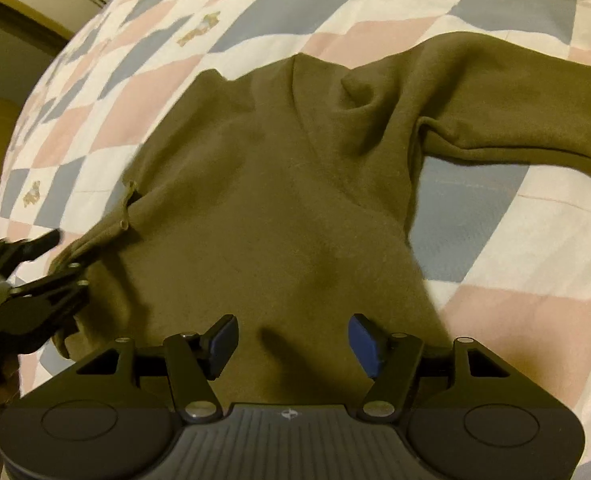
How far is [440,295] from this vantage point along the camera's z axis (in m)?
0.15

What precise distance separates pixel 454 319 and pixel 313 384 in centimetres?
9.3

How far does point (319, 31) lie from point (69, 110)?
524 millimetres

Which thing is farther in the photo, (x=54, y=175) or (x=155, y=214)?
(x=54, y=175)

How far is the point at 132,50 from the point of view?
38.8 cm

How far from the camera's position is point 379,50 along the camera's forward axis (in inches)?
8.08

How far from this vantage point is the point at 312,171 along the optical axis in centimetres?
18.2

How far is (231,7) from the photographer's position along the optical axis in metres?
0.30

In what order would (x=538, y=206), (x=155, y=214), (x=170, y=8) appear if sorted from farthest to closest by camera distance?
(x=170, y=8) > (x=155, y=214) > (x=538, y=206)

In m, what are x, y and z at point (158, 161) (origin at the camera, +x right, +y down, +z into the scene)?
(-0.138, -0.081, 0.276)

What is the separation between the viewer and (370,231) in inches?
6.48

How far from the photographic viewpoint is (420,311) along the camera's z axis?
14.8 cm

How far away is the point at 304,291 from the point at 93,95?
0.53m

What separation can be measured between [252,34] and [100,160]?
0.842 feet

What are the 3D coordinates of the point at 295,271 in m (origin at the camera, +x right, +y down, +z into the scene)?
(0.000, 0.020, 0.188)

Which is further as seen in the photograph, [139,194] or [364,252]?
[139,194]

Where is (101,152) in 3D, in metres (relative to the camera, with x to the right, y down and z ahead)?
(-0.269, -0.125, 0.342)

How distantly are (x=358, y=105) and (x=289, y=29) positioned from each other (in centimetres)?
16.1

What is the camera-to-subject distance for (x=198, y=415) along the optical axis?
0.171ft

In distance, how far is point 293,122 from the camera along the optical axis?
0.20 metres

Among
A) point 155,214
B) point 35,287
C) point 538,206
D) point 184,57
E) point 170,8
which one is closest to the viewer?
point 538,206

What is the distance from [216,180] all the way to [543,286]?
0.805 feet

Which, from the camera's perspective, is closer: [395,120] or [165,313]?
[395,120]
